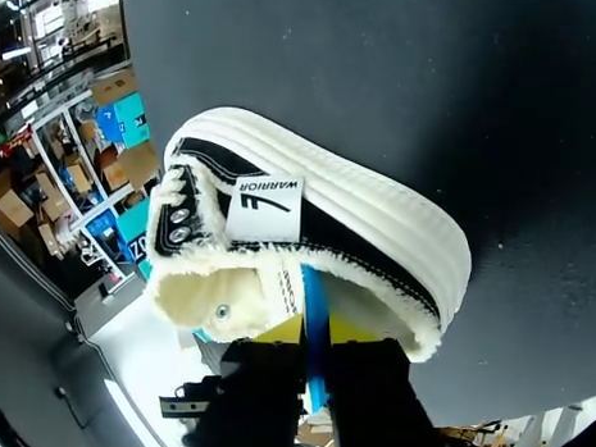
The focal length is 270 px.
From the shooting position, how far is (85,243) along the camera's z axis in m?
2.32

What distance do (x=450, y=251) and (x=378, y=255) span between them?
0.03 metres

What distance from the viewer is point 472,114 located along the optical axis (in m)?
0.08

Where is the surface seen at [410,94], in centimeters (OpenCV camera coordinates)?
(4.4, -5.1, 9.0)

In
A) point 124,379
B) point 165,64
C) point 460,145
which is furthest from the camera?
point 124,379

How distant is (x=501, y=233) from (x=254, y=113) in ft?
0.54

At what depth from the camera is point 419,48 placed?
0.247 ft

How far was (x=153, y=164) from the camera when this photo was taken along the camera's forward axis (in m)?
1.41

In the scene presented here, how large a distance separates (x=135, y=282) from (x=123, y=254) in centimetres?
42.1

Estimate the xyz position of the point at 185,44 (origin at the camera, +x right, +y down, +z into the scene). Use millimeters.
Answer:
(-103, -156, 184)

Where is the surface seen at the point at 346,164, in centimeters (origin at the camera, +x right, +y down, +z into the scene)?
(2.4, -2.9, 12.9)

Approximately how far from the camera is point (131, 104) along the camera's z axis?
105.9 centimetres

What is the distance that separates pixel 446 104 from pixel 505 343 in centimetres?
14.5

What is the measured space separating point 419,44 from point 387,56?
1.5 cm

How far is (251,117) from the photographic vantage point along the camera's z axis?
6.64 inches

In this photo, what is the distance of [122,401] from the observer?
2.27 metres

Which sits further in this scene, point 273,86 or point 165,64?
point 165,64

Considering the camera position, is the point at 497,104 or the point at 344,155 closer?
the point at 497,104

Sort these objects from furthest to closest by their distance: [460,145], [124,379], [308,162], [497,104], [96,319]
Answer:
1. [96,319]
2. [124,379]
3. [308,162]
4. [460,145]
5. [497,104]

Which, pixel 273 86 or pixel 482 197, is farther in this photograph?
pixel 273 86

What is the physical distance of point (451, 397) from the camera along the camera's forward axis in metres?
0.20

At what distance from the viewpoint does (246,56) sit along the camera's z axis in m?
0.14

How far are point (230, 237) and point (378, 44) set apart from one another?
0.335 feet
